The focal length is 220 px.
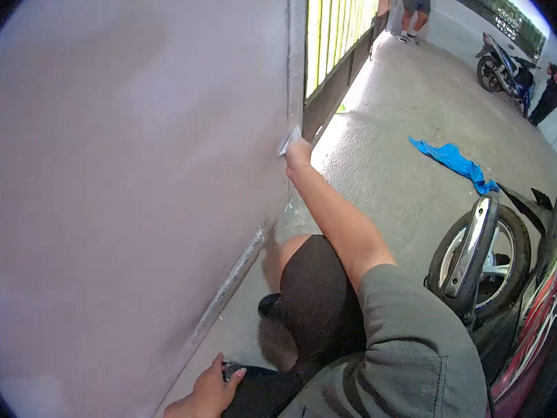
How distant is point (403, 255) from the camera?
2.624 feet

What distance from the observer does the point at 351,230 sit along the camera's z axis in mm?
367

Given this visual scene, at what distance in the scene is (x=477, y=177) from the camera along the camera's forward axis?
2.910ft

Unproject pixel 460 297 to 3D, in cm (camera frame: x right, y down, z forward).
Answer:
(50.8, 24.4, 39.8)

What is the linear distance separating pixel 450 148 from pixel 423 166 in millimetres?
367

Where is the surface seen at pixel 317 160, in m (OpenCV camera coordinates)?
(0.181, -0.226, 0.984)

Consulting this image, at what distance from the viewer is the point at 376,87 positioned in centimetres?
124.5

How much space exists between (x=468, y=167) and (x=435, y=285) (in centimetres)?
84.1

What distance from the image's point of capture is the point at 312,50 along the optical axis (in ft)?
1.500

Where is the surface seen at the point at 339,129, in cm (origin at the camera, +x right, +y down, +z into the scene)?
(31.9, -41.8, 105.2)

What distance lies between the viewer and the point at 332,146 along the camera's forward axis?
1.021 meters

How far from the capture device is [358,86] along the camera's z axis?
1.203m

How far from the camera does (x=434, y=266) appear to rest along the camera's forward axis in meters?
0.712

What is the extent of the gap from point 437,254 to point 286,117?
0.832 meters

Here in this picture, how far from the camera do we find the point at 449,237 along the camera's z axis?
722 mm

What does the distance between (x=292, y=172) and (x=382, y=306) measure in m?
0.323
